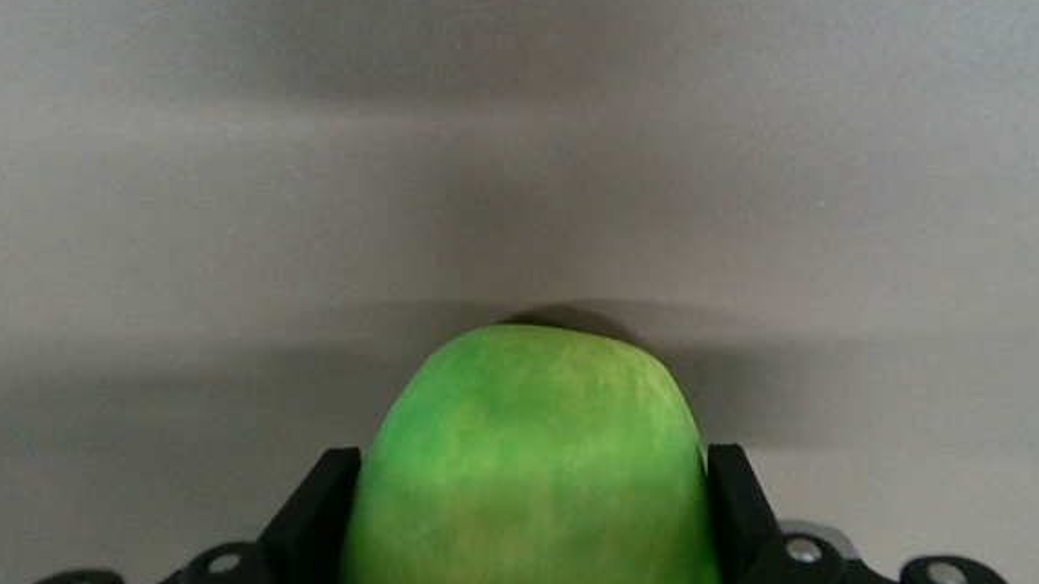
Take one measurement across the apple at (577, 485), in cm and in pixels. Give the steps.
Actual size ~ 6.6 cm
Edges: (357, 485), (705, 485)
Apparent size = 705 - 357 = 348 px
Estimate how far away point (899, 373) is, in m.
0.168
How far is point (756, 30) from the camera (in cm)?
13.6
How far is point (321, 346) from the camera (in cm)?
16.9
